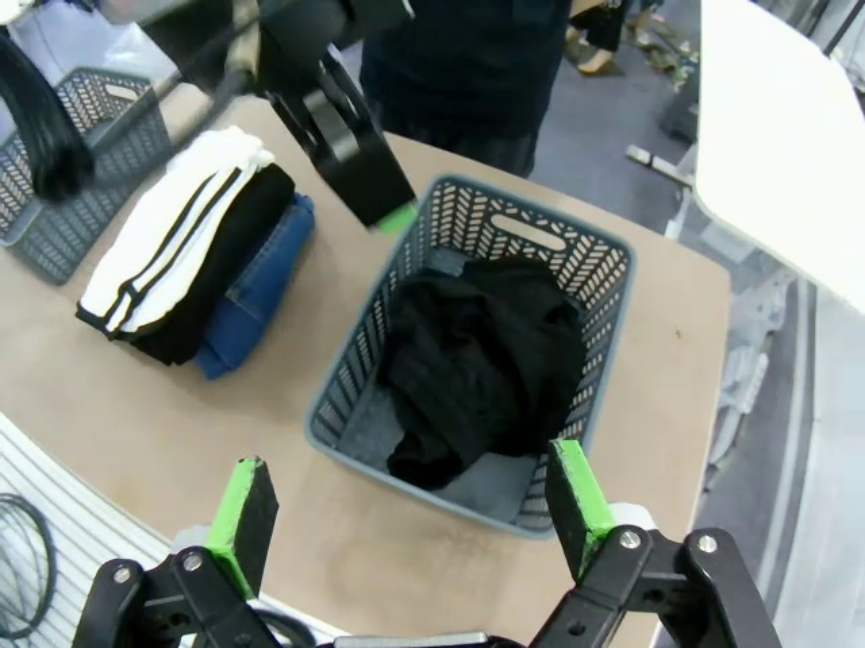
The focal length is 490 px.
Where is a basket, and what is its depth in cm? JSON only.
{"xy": [466, 219], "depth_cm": 53.2}
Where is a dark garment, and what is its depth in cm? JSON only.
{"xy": [469, 68], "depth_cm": 64.5}
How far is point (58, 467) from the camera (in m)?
0.57
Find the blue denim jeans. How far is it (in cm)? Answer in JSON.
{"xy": [245, 313], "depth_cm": 48.8}
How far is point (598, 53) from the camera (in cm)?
206.5
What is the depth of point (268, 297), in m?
0.51
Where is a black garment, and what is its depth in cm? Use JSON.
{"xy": [484, 350], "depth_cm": 40.6}
